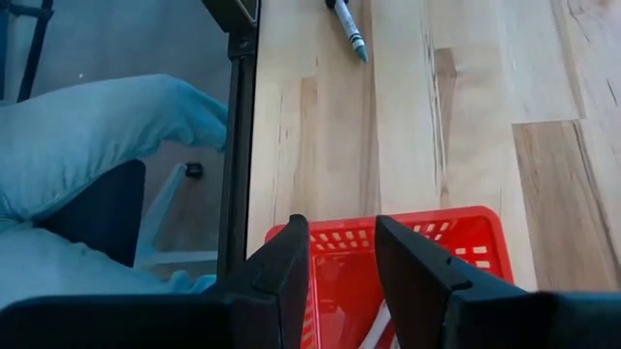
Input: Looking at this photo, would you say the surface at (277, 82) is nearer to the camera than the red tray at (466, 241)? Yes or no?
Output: No.
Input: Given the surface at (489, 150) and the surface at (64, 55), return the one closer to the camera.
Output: The surface at (489, 150).
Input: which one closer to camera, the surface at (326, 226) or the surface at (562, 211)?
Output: The surface at (326, 226).
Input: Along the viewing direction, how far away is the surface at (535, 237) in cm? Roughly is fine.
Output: 19 centimeters.
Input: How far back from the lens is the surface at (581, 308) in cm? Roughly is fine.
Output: 3 centimeters.
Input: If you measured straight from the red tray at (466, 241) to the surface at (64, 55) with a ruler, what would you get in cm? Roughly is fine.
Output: 196 centimeters.
